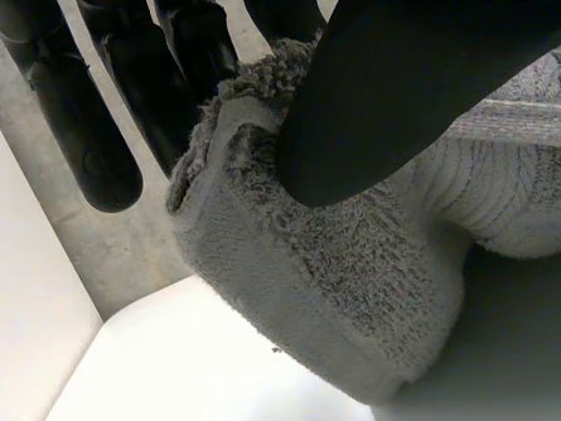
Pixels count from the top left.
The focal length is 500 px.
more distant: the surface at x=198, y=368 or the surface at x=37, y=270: The surface at x=37, y=270
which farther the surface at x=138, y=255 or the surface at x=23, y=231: The surface at x=138, y=255
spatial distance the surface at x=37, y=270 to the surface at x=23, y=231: 0.048 meters
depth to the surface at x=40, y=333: 0.477 meters
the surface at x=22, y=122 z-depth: 0.589 meters
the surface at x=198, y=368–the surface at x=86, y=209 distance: 0.325 meters
